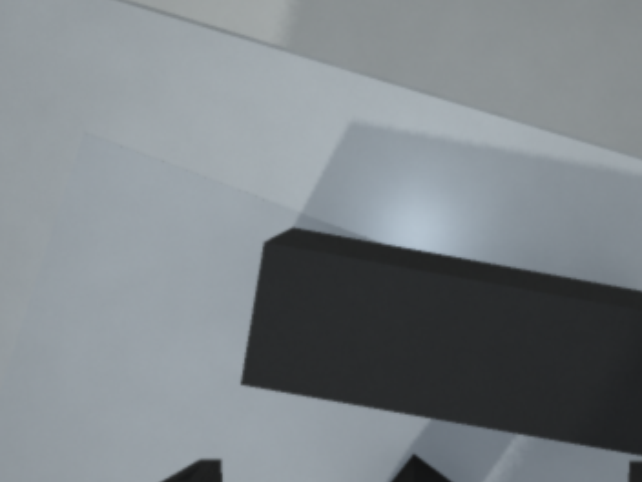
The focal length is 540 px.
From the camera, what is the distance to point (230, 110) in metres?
0.24

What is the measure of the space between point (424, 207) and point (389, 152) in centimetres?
2.8

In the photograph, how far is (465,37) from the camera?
0.89m

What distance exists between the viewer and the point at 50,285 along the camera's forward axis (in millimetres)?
263

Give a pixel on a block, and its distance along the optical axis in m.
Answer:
(467,342), 0.189 m

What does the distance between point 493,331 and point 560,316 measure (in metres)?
0.02

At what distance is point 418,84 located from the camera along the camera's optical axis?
36.05 inches

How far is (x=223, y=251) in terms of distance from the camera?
248mm

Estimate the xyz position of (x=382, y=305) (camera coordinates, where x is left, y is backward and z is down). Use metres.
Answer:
(-0.022, -0.193, 0.023)

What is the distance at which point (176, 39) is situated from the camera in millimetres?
239

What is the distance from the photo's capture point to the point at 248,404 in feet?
0.84

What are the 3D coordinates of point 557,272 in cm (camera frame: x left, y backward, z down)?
(-10.3, -22.4, 1.4)

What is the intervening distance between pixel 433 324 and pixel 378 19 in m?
0.83

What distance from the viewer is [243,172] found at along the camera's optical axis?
0.793 ft
